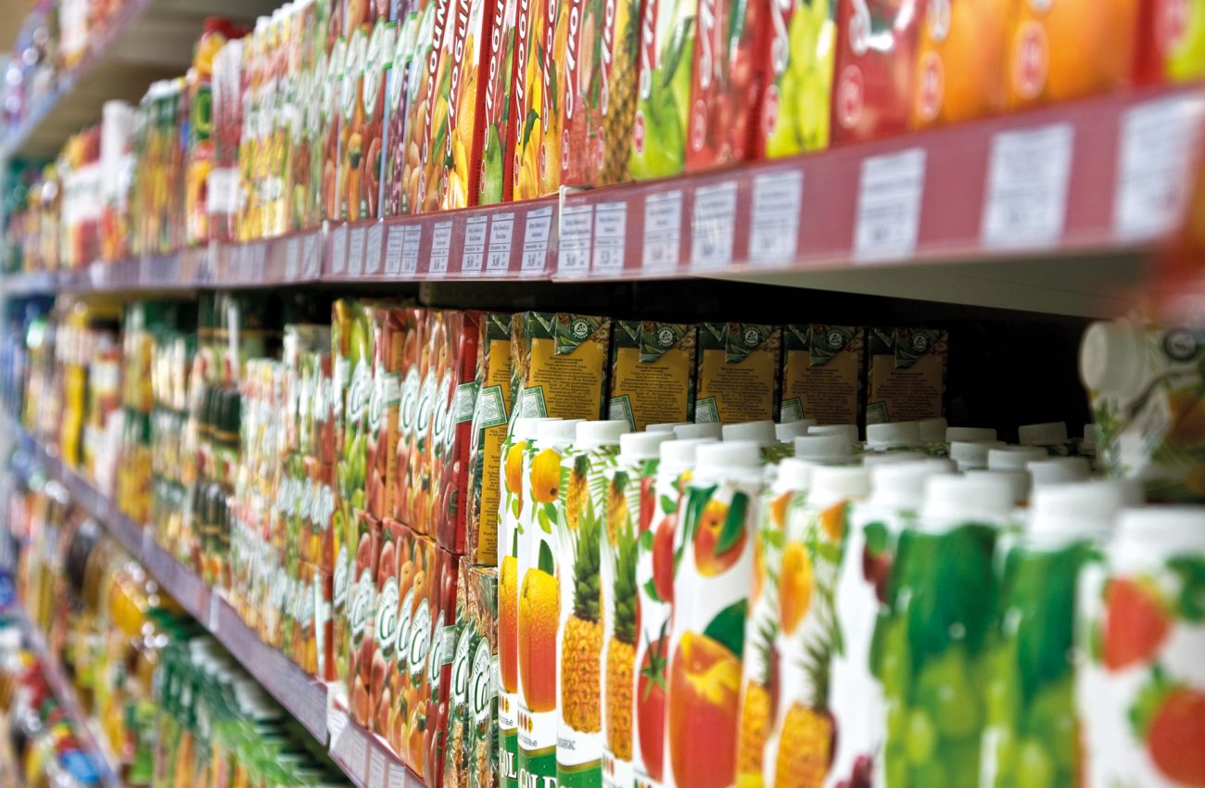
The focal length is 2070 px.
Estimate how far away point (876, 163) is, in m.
0.964
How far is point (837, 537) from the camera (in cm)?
99.4
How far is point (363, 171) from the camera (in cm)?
176.0
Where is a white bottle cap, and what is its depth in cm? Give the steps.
Location: (965, 499)
Opposite edges: (920, 505), (1012, 497)
Apparent span = √((1012 − 920)² + (505 − 497)²) = 92 px
True span ≈ 4.2 cm
Distance from the camera = focal length × true span ÷ apparent span = 2070 × 4.2 ÷ 92 = 94.5 cm
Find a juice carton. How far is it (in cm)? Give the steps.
Location: (489, 438)
Opposite edges: (480, 563), (494, 312)
Apparent span = √((494 − 480)² + (563 − 312)²) = 251 px
True span ≈ 18.0 cm
Distance from the camera = focal length × true span ÷ apparent span = 2070 × 18.0 ÷ 251 = 148.4 cm
